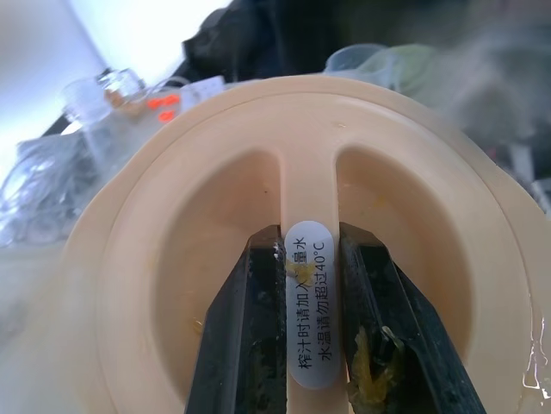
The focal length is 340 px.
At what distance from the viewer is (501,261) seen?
9.7 centimetres

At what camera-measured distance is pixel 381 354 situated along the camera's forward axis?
61 mm

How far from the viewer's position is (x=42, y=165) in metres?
0.534

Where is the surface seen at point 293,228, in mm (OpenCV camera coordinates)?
(5, 5, 91)

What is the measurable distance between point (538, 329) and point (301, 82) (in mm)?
104

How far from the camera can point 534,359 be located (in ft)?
0.279

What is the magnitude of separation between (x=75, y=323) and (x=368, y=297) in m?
0.082

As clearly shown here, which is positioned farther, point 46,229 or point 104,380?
point 46,229

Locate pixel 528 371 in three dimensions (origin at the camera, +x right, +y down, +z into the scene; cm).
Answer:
(6.4, 4.1, 8.4)

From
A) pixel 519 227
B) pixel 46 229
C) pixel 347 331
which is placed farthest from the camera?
pixel 46 229

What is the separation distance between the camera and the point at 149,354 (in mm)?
92

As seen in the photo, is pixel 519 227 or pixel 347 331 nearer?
pixel 347 331

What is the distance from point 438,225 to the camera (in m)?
0.106

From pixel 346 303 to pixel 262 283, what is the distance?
2.2 centimetres

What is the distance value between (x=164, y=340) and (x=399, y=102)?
0.361ft

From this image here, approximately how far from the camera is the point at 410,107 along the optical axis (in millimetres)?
121

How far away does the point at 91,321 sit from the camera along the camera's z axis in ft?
0.314

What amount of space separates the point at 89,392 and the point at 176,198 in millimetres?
59

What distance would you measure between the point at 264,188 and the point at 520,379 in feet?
0.290

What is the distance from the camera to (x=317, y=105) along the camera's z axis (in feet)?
0.385

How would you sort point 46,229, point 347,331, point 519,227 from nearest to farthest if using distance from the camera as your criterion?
1. point 347,331
2. point 519,227
3. point 46,229

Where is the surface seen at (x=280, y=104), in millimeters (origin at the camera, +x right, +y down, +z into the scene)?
(2, -36, 118)
